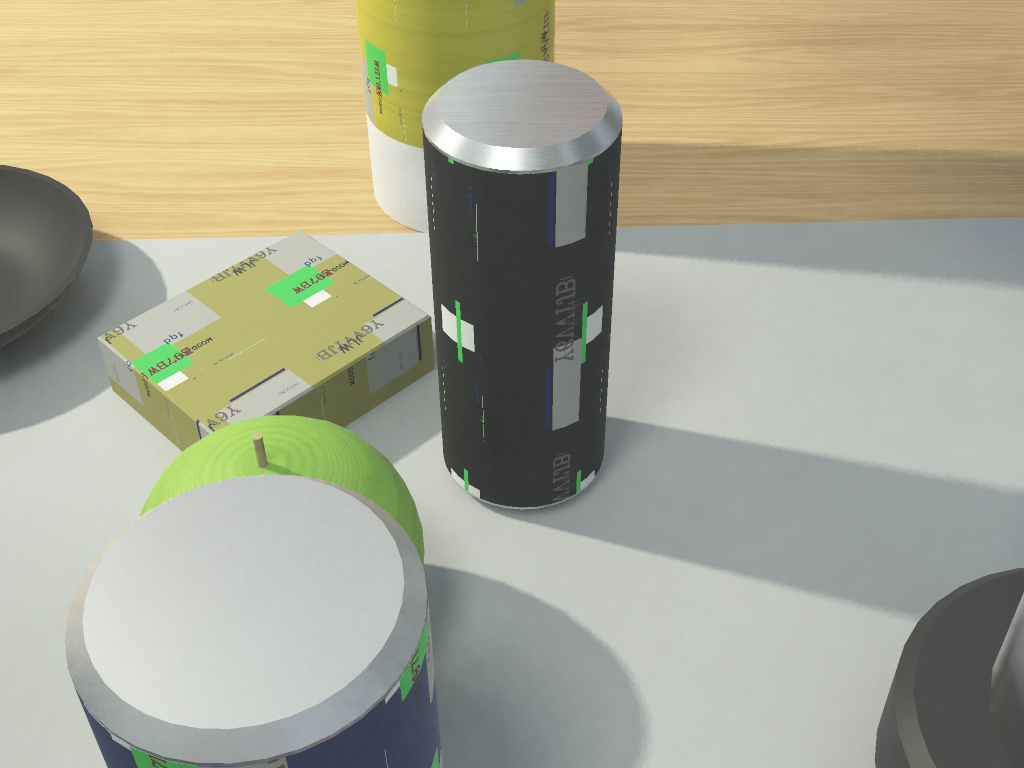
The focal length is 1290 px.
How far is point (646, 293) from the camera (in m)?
0.49
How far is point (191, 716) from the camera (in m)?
0.22
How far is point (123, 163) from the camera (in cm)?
56.5
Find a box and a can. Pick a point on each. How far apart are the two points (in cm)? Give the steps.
Box: at (269, 345), depth: about 43.4 cm
Can: at (522, 275), depth: about 34.5 cm
Offset across the image: about 8.6 cm
Depth offset = 43.4 - 34.5 = 8.9 cm
Straight-line distance = sqrt(offset across the image^2 + depth offset^2) = sqrt(8.6^2 + 8.9^2) = 12.4 cm
